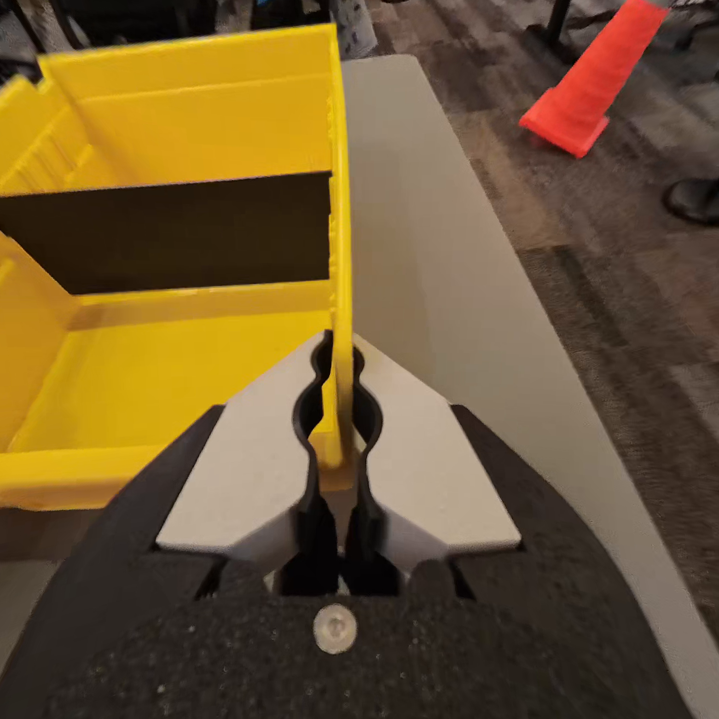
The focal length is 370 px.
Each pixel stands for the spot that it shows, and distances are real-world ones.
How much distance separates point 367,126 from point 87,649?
1.469 feet

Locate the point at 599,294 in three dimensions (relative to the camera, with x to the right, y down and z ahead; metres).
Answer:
(0.701, -0.187, 1.140)

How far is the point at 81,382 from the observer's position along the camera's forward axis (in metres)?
0.218

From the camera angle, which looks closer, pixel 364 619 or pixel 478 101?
pixel 364 619

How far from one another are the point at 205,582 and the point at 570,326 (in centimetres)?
119.6

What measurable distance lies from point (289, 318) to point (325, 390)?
0.224 ft

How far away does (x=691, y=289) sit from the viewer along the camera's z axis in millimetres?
1131

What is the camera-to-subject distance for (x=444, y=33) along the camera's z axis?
2.488 metres

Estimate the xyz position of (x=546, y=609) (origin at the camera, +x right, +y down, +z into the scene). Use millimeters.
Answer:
(27, 37, 55)

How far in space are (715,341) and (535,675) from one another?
1.335 m

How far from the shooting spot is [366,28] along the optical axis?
1762 mm

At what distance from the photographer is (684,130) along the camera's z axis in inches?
64.37

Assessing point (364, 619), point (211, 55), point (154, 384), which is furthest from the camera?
point (211, 55)

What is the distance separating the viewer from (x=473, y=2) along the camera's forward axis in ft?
9.245

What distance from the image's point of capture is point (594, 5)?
8.493ft

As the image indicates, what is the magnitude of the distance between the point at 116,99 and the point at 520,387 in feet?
1.120

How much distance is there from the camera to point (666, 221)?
131.0 cm

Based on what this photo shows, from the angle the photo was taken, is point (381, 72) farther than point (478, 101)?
No

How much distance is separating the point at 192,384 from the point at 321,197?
13.0cm

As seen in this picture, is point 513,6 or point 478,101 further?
point 513,6

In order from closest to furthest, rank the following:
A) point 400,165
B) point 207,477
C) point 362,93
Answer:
point 207,477
point 400,165
point 362,93

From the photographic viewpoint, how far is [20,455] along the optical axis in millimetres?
135

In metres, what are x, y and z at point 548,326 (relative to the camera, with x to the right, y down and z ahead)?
(0.112, -0.019, 0.230)
